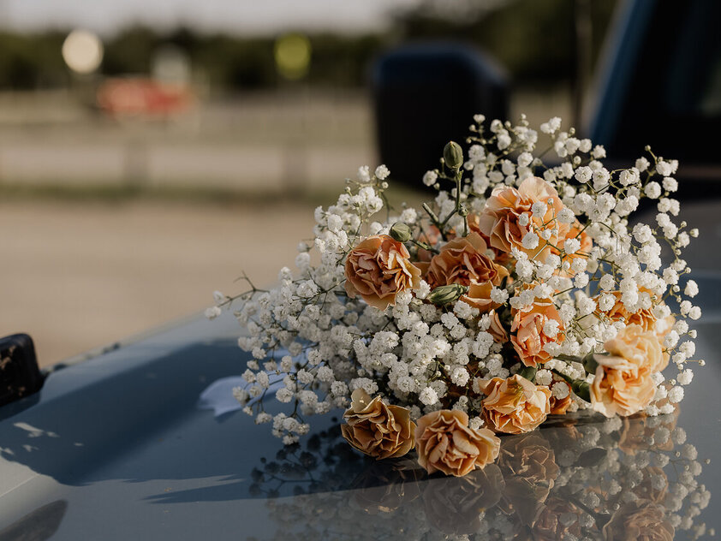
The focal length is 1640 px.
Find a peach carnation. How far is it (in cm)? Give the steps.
Position in the image: (513, 211)
Endpoints: (478, 227), (563, 207)
Size in the image = √((563 − 478)² + (227 − 207)²) = 87 px
Physical size ≈ 5.5 cm
Distance from the camera = focal length × physical size ÷ size in the image = 1640 × 5.5 ÷ 87 = 103.7 cm
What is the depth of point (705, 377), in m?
1.085
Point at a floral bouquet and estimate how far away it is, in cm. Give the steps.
Position in the image: (479, 301)
Endpoints: (248, 366), (693, 235)
Size in the image = √((693 − 248)² + (366 − 235)²) = 464 px
Physical size ≈ 29.7 cm
Distance from the camera = focal length × physical size ÷ size in the image = 1640 × 29.7 ÷ 464 = 105.0 cm
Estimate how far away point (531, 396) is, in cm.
100.7
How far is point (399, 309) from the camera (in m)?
1.039
